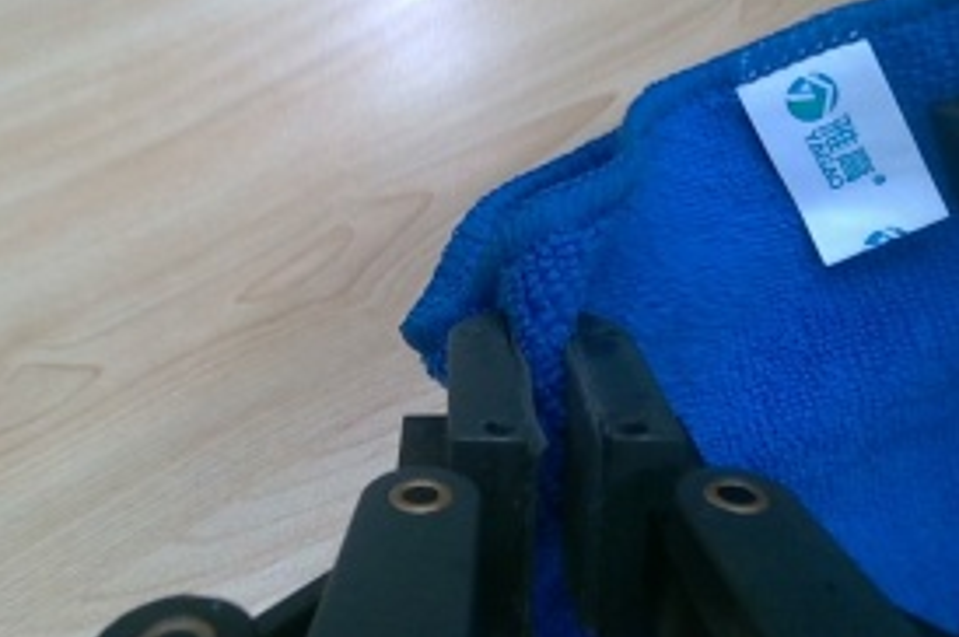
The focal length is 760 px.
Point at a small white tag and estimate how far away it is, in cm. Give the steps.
Pixel: (824, 106)
Edge pixels: (802, 65), (884, 240)
Size in pixels = √((884 − 802)² + (240 − 65)²) = 193 px
Physical size ≈ 3.3 cm
Depth = focal length × physical size / size in pixels = 760 × 3.3 / 193 = 13.0 cm
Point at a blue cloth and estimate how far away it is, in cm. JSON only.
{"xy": [880, 376], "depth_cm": 12.3}
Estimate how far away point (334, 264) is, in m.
0.205
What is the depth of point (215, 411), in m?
0.182
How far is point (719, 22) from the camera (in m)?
0.263
